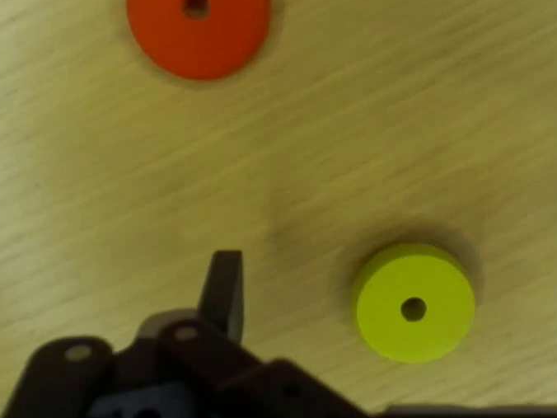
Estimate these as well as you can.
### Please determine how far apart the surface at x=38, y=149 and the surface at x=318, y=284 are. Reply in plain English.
About 0.092 meters, straight-line.

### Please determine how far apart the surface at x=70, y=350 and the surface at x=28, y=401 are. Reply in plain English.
About 0.012 meters, straight-line.

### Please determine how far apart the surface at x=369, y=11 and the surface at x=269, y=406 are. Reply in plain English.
About 0.113 meters, straight-line.

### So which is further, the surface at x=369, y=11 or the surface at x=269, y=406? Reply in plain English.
Farther: the surface at x=369, y=11

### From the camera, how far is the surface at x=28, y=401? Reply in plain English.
Depth: 0.097 meters.

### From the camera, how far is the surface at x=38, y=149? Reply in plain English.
The depth is 0.175 meters.

